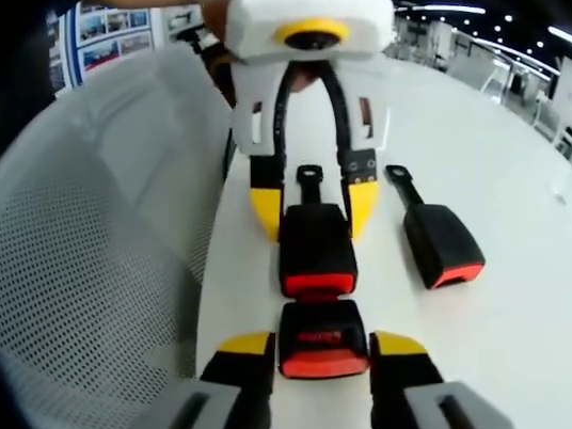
<question>Work out which of point (x=360, y=268) and point (x=334, y=62) is closer to the camera.</question>
<answer>point (x=334, y=62)</answer>
<question>Give the 3D distance separating point (x=360, y=268) and point (x=331, y=72). [millimeters]</question>
<answer>140</answer>
<question>How much is the distance from point (x=439, y=307) to point (x=334, y=62) (millimeters)?</question>
<answer>181</answer>
